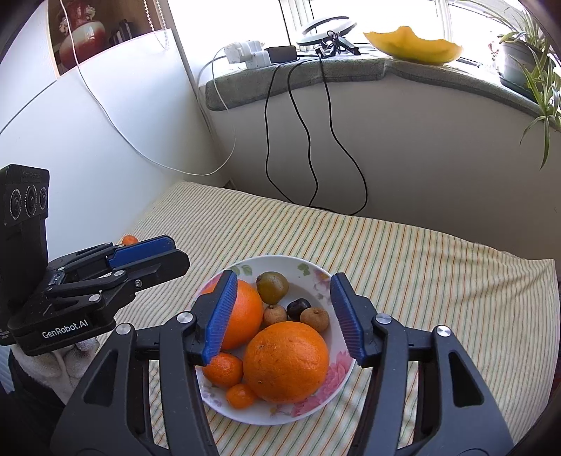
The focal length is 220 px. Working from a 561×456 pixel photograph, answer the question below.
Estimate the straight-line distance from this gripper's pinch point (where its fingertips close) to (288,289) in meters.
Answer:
0.09

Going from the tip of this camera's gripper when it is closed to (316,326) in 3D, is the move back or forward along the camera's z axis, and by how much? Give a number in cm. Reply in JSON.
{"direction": "forward", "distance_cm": 4.2}

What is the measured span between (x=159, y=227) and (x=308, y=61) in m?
0.42

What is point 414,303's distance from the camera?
0.576ft

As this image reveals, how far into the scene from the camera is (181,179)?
1.685 ft

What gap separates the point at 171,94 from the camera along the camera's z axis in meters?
0.41

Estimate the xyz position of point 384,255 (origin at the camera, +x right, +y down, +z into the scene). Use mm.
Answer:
(124, 42, 227)

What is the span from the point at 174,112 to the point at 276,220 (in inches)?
15.22

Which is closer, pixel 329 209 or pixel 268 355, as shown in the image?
pixel 268 355

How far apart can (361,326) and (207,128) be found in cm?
59.6

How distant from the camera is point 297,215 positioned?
0.31 metres

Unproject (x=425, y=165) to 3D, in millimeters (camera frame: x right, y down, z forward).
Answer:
(274, -101, 321)

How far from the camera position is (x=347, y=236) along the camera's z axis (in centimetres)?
26.1

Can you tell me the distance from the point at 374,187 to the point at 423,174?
11.2 cm

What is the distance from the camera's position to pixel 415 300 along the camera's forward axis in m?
0.18

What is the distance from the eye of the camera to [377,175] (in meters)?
0.39

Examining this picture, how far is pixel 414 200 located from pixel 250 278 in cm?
36.3

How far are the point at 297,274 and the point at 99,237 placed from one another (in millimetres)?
437

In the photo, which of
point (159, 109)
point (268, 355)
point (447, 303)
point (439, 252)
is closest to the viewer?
point (268, 355)

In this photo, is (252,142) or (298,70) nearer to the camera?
(298,70)

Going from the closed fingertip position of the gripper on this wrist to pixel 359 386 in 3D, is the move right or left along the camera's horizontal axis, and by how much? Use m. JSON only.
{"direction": "right", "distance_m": 0.071}

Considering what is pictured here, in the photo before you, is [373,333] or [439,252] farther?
[439,252]

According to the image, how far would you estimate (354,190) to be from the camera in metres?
0.45

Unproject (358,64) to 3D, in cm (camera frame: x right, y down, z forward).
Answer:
(13.0, -25.2, 26.2)

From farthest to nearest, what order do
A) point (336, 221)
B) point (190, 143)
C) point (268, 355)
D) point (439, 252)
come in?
point (190, 143)
point (336, 221)
point (439, 252)
point (268, 355)

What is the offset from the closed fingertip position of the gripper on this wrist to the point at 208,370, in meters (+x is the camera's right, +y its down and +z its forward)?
(-0.061, 0.094, 0.013)

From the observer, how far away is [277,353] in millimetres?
127
